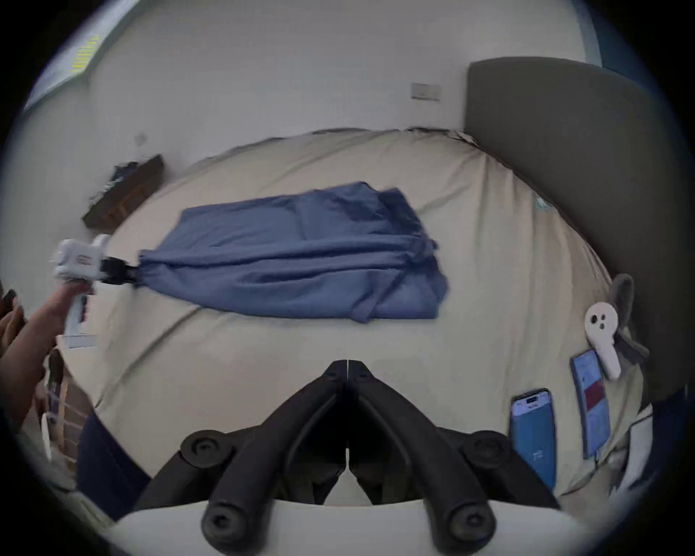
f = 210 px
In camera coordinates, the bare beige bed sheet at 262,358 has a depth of 21.0 centimetres.
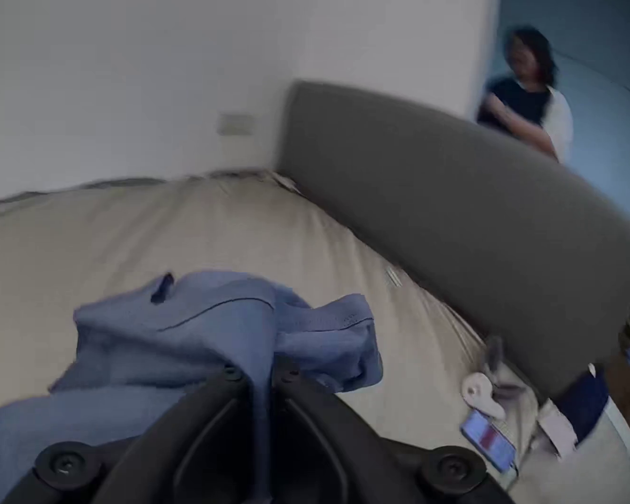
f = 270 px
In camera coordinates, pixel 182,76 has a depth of 81.9 centimetres.
